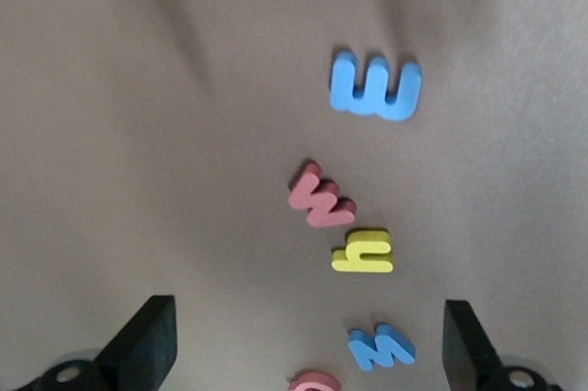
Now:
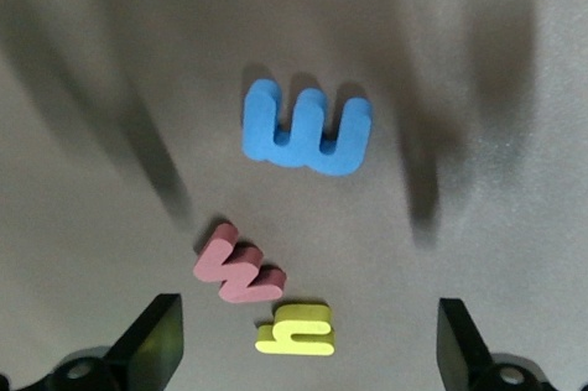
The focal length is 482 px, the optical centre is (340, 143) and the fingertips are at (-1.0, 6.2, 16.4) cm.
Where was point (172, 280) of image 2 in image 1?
[269, 211]
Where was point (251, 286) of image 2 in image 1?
[331, 212]
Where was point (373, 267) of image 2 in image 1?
[423, 198]
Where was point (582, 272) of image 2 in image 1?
out of view
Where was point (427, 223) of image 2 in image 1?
[463, 160]
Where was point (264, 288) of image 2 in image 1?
[341, 214]
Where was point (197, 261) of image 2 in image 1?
[290, 193]
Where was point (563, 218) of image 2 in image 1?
[568, 153]
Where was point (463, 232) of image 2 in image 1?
[491, 166]
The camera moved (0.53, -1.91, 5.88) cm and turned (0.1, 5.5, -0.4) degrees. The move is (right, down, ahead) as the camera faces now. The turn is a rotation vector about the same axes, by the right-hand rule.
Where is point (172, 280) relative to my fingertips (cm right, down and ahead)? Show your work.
In image 1: (269, 211)
Lens distortion: small
With the camera's turn undone = (269, 211) rotated by (-0.1, -5.5, 0.4) degrees = (220, 212)
Disparity in y = 212 - 280 = -68 px
Pixels from centre = 212 - 143 = 69 px
Depth = (focal length · move down - pixels from centre · move ahead) / disparity = (482 · (-1.91) - 69 · 5.88) / (-68) = (-920.62 - 405.72) / (-68) = -1326.34 / (-68) = 19.5 cm
Right of the camera = (x - centre x) · depth / focal length = (172 - 340) · 19.5 / 482 = -6.8 cm
Down from the camera = (y - centre y) · depth / focal length = (280 - 143) · 19.5 / 482 = 5.5 cm
From the fingertips = (right, down, depth) - fingertips = (-6.8, 5.5, 19.5) - (-1.0, 6.2, 16.4) = (-5.8, -0.7, 3.1) cm
If I closed now, would that point be between the fingertips? no
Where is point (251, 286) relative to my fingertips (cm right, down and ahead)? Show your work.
In image 1: (331, 212)
Lens distortion: small
With the camera's turn undone = (331, 212) rotated by (-0.1, -5.5, 0.4) degrees = (284, 213)
Disparity in y = 213 - 286 = -73 px
Pixels from centre = 213 - 143 = 70 px
Depth = (focal length · move down - pixels from centre · move ahead) / disparity = (482 · (-1.91) - 70 · 5.88) / (-73) = (-920.62 - 411.6) / (-73) = -1332.22 / (-73) = 18.2 cm
Right of the camera = (x - centre x) · depth / focal length = (251 - 340) · 18.2 / 482 = -3.4 cm
Down from the camera = (y - centre y) · depth / focal length = (286 - 143) · 18.2 / 482 = 5.4 cm
From the fingertips = (right, down, depth) - fingertips = (-3.4, 5.4, 18.2) - (-1.0, 6.2, 16.4) = (-2.4, -0.8, 1.8) cm
If I closed now, would that point be between the fingertips? no
